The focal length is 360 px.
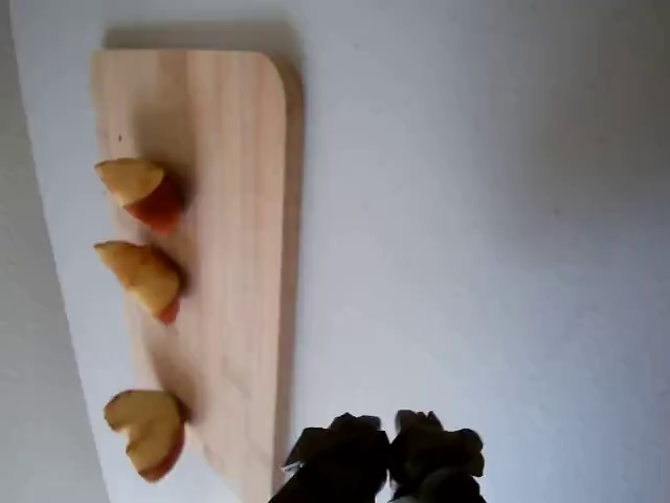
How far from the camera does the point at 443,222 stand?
0.085 metres

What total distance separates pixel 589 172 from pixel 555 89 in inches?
0.63

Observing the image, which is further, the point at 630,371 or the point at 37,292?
the point at 37,292

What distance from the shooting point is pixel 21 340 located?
1.338 feet

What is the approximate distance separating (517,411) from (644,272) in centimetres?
4.0

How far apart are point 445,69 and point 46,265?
17.53 inches

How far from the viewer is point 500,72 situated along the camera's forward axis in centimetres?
7.0

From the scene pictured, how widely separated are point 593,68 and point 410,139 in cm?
3.4

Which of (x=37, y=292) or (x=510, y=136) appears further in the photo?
(x=37, y=292)

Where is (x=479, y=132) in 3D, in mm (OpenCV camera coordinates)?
(36, -29, 75)

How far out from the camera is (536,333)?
0.256ft

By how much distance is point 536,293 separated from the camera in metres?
0.076

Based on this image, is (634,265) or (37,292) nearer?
(634,265)

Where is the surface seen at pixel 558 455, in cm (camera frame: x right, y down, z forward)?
(5.7, 4.1, 8.2)

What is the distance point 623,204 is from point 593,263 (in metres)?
0.011

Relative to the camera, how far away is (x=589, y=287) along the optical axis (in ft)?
0.228

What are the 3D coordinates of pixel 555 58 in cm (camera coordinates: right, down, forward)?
(4.4, -3.8, 6.3)

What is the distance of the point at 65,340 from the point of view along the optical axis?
436mm

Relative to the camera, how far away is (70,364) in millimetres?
448

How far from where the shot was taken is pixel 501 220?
0.076 meters
